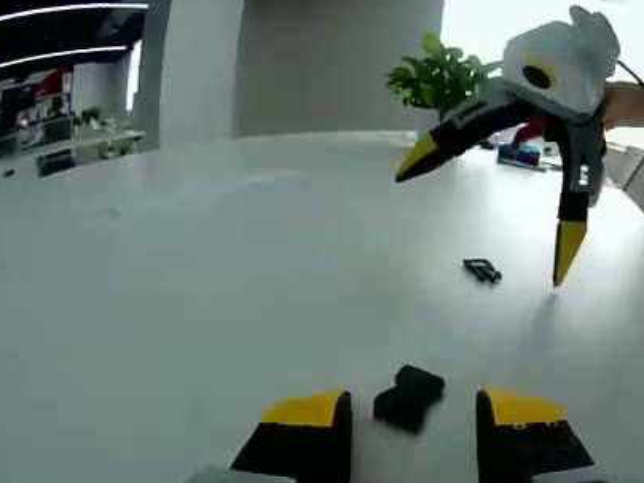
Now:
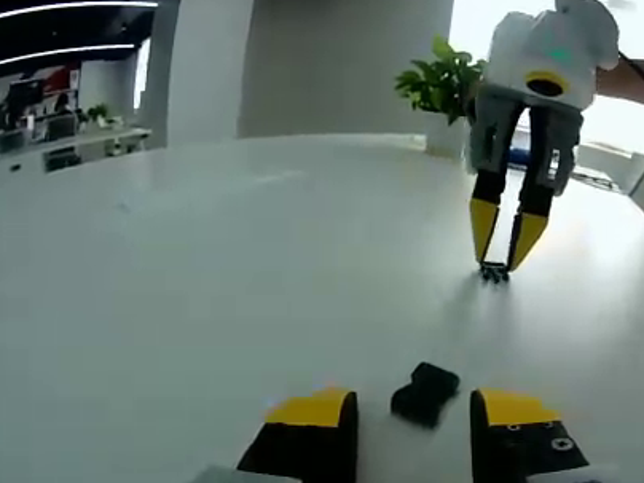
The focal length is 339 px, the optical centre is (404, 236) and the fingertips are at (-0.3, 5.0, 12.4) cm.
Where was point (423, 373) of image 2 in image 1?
[407, 376]
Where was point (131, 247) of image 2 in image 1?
[121, 250]
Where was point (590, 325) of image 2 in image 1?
[585, 321]
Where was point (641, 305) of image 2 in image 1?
[639, 298]
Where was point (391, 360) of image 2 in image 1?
[380, 362]
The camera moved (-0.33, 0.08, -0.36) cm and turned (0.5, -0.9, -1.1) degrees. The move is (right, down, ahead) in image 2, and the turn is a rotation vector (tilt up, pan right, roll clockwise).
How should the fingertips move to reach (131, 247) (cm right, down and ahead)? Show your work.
In image 1: (121, 250)
Lens distortion: too large to triangulate
Depth ≈ 21.0 cm
Right of the camera ≈ -22.3 cm
Down from the camera ≈ 0.9 cm
Offset = (right, down, depth) - fingertips = (-22.3, 0.9, 21.0) - (-0.3, 5.0, 12.4) = (-22.0, -4.1, 8.6) cm
Between the fingers? no
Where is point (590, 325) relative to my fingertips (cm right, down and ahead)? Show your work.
In image 1: (585, 321)
Lens distortion: too large to triangulate
Depth ≈ 19.3 cm
Right of the camera ≈ 12.3 cm
Down from the camera ≈ 5.9 cm
Offset = (right, down, depth) - fingertips = (12.3, 5.9, 19.3) - (-0.3, 5.0, 12.4) = (12.6, 0.9, 6.9) cm
Between the fingers? no
